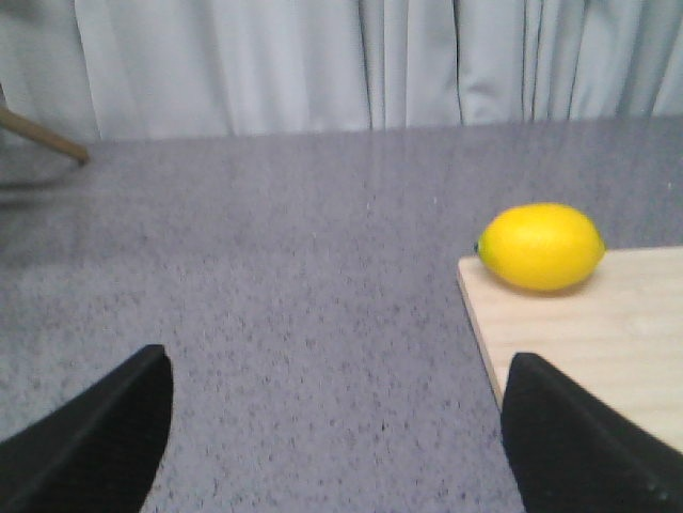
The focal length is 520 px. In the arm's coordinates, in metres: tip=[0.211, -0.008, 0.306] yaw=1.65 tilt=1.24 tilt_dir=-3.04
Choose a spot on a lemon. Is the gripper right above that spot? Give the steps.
Lemon: pixel (541, 246)
Spot straight below the gripper: below the picture
Gap right in the picture ~ 0.137 m
Gap up in the picture ~ 0.212 m
Picture right, in the arm's axes = (cos(yaw), sin(yaw)) = (cos(1.65), sin(1.65)) = (-0.079, 0.997)
Picture up, in the arm's axes = (-sin(yaw), cos(yaw)) = (-0.997, -0.079)
Move = gap right * picture right + gap up * picture up = 0.137 * (-0.079, 0.997) + 0.212 * (-0.997, -0.079) = (-0.222, 0.120) m
Goal = tip + move = (0.211, -0.008) + (-0.222, 0.120) = (-0.011, 0.112) m
Length of the move = sqrt((-0.222)**2 + 0.120**2) = 0.252 m
Lined up (within 0.02 m)? 0.252 >= 0.02, so no
